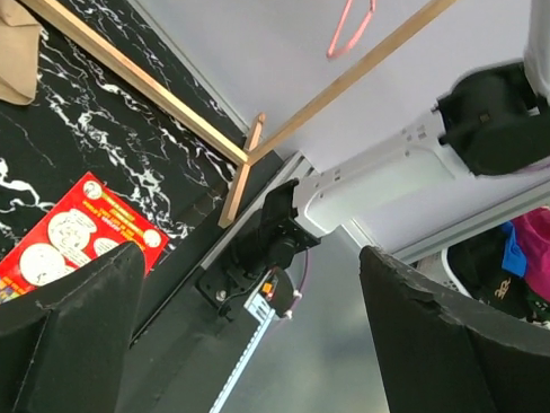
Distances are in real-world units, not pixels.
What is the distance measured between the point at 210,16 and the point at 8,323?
0.83m

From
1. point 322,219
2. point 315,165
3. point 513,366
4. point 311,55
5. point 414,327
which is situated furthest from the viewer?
point 315,165

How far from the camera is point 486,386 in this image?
0.07m

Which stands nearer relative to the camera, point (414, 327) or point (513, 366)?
point (513, 366)

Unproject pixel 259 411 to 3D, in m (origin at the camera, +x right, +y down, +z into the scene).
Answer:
(-0.019, 0.255, 0.550)

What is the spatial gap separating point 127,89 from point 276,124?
0.32 meters

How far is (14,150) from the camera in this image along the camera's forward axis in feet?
1.60

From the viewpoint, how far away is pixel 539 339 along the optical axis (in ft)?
0.25

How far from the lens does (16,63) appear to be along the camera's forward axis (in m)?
0.54

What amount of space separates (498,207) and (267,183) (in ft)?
1.33

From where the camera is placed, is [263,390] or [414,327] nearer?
[414,327]

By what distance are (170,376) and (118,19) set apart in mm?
564

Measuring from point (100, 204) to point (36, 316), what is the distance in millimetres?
460

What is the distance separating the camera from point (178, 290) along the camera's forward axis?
551 millimetres

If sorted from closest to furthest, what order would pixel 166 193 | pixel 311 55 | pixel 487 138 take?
pixel 487 138
pixel 166 193
pixel 311 55

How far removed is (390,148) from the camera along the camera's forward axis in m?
0.46

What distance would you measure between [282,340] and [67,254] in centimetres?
31.9

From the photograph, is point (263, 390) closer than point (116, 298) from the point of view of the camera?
No

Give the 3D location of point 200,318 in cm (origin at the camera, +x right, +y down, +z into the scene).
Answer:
(-9.4, 14.0, 55.0)

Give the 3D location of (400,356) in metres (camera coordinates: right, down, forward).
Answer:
(0.032, 0.038, 0.113)

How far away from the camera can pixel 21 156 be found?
49.0 centimetres

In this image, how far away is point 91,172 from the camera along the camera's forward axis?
1.786ft

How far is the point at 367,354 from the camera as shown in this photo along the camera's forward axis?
741 mm
